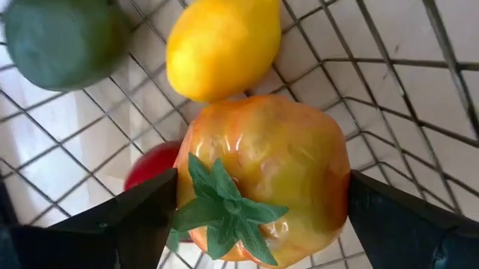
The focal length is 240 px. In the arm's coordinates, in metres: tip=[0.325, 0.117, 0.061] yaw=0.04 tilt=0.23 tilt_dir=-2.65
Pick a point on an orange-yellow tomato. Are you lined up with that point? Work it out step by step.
Orange-yellow tomato: at (262, 165)
Going straight down, the gripper lands at: (264, 178)
Error right in the picture ≈ 0.002 m
Error up in the picture ≈ 0.020 m
Picture right, in the arm's axes = (cos(yaw), sin(yaw)) = (cos(0.04), sin(0.04)) = (0.999, 0.040)
Picture up, in the arm's axes = (-sin(yaw), cos(yaw)) = (-0.040, 0.999)
Move = error right · picture right + error up · picture up = 0.002 · (0.999, 0.040) + 0.020 · (-0.040, 0.999) = (0.001, 0.020) m
Target = tip + move = (0.325, 0.117) + (0.001, 0.020) = (0.326, 0.137) m
Length of the move = √(0.001² + 0.020²) = 0.02002 m
Lined up (within 0.02 m)? 0.02002 ≥ 0.02, so no
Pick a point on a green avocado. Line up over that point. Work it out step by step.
Green avocado: at (60, 37)
Going straight down, the gripper lands at: (264, 178)
Error right in the picture ≈ -0.118 m
Error up in the picture ≈ 0.058 m
Picture right, in the arm's axes = (cos(yaw), sin(yaw)) = (cos(0.04), sin(0.04)) = (0.999, 0.040)
Picture up, in the arm's axes = (-sin(yaw), cos(yaw)) = (-0.040, 0.999)
Move = error right · picture right + error up · picture up = -0.118 · (0.999, 0.040) + 0.058 · (-0.040, 0.999) = (-0.120, 0.053) m
Target = tip + move = (0.325, 0.117) + (-0.120, 0.053) = (0.205, 0.170) m
Length of the move = √((-0.120)² + 0.053²) = 0.131 m
Already lined up (within 0.02 m)? 0.131 ≥ 0.02, so no
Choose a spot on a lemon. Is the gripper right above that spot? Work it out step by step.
Lemon: at (221, 45)
Going straight down, the gripper lands at: (264, 178)
Error right in the picture ≈ -0.027 m
Error up in the picture ≈ 0.054 m
Picture right, in the arm's axes = (cos(yaw), sin(yaw)) = (cos(0.04), sin(0.04)) = (0.999, 0.040)
Picture up, in the arm's axes = (-sin(yaw), cos(yaw)) = (-0.040, 0.999)
Move = error right · picture right + error up · picture up = -0.027 · (0.999, 0.040) + 0.054 · (-0.040, 0.999) = (-0.029, 0.053) m
Target = tip + move = (0.325, 0.117) + (-0.029, 0.053) = (0.296, 0.170) m
Length of the move = √((-0.029)² + 0.053²) = 0.060 m
Lined up (within 0.02 m)? 0.060 ≥ 0.02, so no
